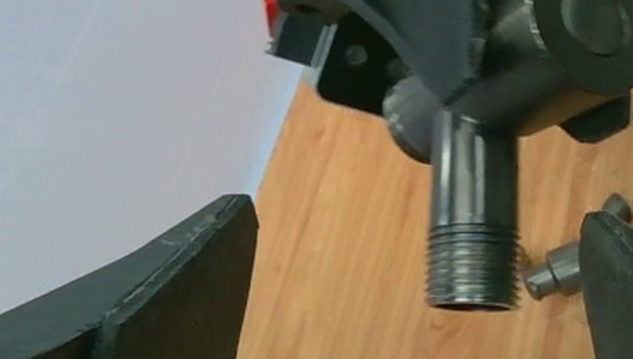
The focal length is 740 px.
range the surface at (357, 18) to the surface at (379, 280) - 37.0 centimeters
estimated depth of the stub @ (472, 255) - 14.8 centimeters
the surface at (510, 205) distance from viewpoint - 15.1 centimeters
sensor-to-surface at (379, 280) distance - 61.3 centimeters
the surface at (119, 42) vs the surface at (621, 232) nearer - the surface at (621, 232)
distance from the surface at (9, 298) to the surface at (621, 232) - 68.9 centimeters
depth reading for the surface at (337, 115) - 78.7 centimeters
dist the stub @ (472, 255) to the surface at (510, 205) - 1.3 centimeters
